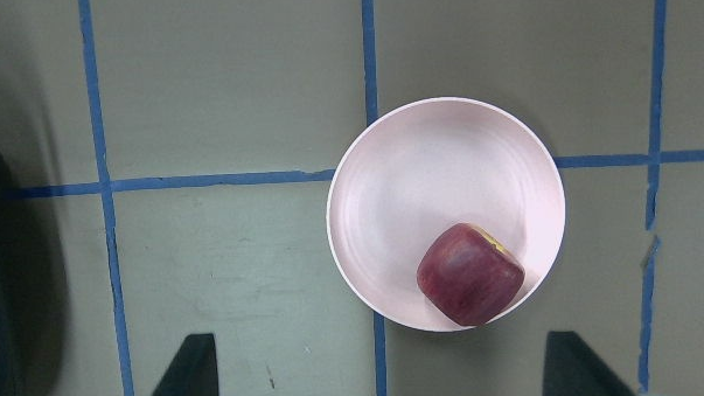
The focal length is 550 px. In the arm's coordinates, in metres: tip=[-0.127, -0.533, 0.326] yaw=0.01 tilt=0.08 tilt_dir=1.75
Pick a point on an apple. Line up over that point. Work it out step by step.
Apple: at (468, 276)
Spot straight below the gripper: (366, 215)
Offset right in the image ≈ 0.075 m
Offset up in the image ≈ -0.038 m
Image right, in the arm's axes = (cos(yaw), sin(yaw)) = (cos(0.01), sin(0.01)) = (1.000, 0.010)
Image up, in the arm's axes = (-sin(yaw), cos(yaw)) = (-0.010, 1.000)
Move = offset right * image right + offset up * image up = 0.075 * (1.000, 0.010) + (-0.038) * (-0.010, 1.000) = (0.075, -0.037) m
Goal = tip + move = (-0.127, -0.533) + (0.075, -0.037) = (-0.052, -0.570) m
Distance to move = sqrt(0.075^2 + (-0.037)^2) = 0.084 m
Lined up already (within 0.02 m)? 0.084 >= 0.02, so no
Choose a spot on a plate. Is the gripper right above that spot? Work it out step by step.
Plate: at (443, 162)
Spot straight below the gripper: (366, 215)
Offset right in the image ≈ 0.064 m
Offset up in the image ≈ 0.043 m
Image right, in the arm's axes = (cos(yaw), sin(yaw)) = (cos(0.01), sin(0.01)) = (1.000, 0.010)
Image up, in the arm's axes = (-sin(yaw), cos(yaw)) = (-0.010, 1.000)
Move = offset right * image right + offset up * image up = 0.064 * (1.000, 0.010) + 0.043 * (-0.010, 1.000) = (0.064, 0.044) m
Goal = tip + move = (-0.127, -0.533) + (0.064, 0.044) = (-0.063, -0.489) m
Distance to move = sqrt(0.064^2 + 0.044^2) = 0.078 m
Lined up (within 0.02 m)? 0.078 >= 0.02, so no
